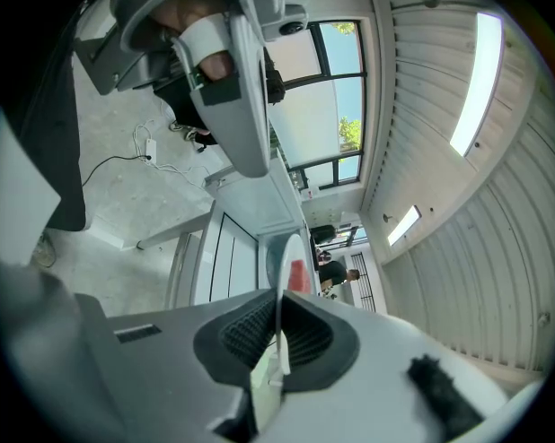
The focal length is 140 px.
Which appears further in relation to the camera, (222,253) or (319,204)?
(319,204)

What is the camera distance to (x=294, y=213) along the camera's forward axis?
0.51 meters

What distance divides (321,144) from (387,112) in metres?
1.35

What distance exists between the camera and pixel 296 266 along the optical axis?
14.7 cm

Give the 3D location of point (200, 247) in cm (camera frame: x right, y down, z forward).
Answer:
(-21.0, 7.2, 34.2)

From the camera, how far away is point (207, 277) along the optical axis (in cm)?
32.8

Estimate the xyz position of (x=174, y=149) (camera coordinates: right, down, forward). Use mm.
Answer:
(-1017, -708, 1066)

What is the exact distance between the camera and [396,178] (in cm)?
199.9

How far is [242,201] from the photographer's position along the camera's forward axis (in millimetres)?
437

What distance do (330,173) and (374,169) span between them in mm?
1008

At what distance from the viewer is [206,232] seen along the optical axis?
0.37m

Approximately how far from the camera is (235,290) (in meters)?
0.42

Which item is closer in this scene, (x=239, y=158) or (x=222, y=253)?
(x=239, y=158)

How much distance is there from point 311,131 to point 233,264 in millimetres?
2670

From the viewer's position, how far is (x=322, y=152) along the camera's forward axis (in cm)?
258.6

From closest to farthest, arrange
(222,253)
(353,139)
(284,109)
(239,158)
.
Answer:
(239,158) < (222,253) < (284,109) < (353,139)

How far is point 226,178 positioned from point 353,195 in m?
3.72

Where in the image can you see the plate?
(287, 261)
